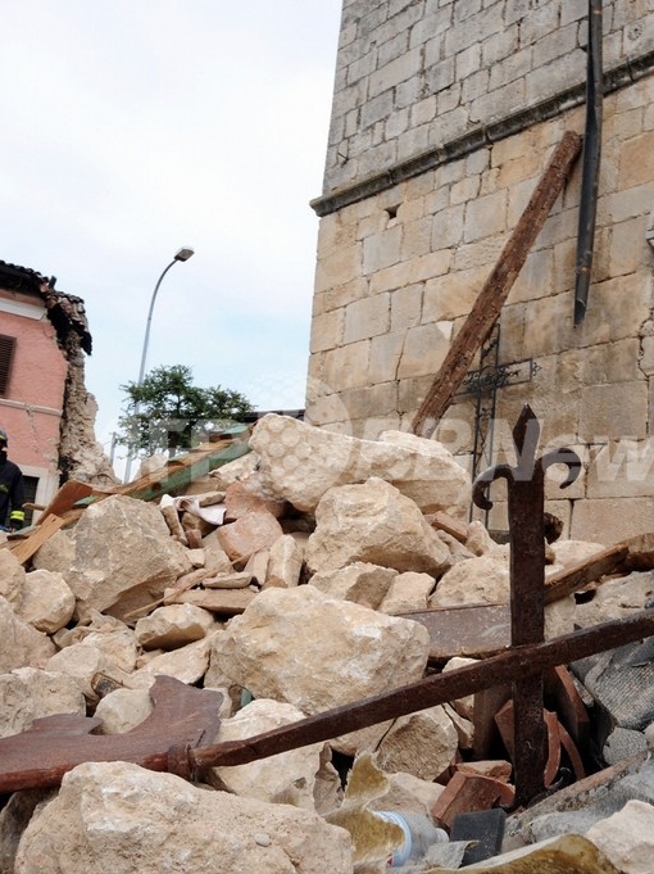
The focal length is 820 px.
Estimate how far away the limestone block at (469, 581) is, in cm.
303.5
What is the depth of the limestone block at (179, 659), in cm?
264.8
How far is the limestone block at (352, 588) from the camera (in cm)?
299.3
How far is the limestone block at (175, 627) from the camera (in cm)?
285.0
